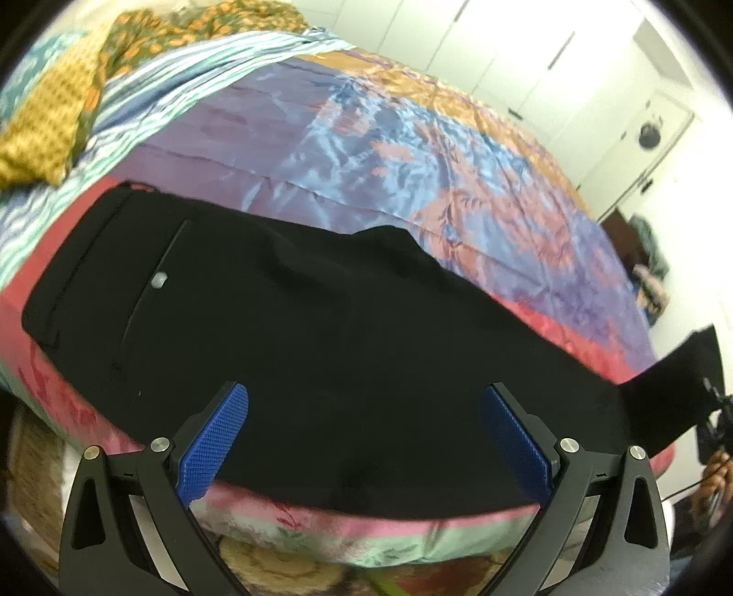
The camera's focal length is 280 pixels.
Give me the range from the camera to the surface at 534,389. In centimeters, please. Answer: About 24 cm.
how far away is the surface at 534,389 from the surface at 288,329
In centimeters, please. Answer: 25 cm or so.
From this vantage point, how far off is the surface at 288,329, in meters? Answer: I'd estimate 0.19 m.
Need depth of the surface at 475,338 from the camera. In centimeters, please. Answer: 25 cm from the camera.
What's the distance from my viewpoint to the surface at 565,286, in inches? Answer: That's 16 in.
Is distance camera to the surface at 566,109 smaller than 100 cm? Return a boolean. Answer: false
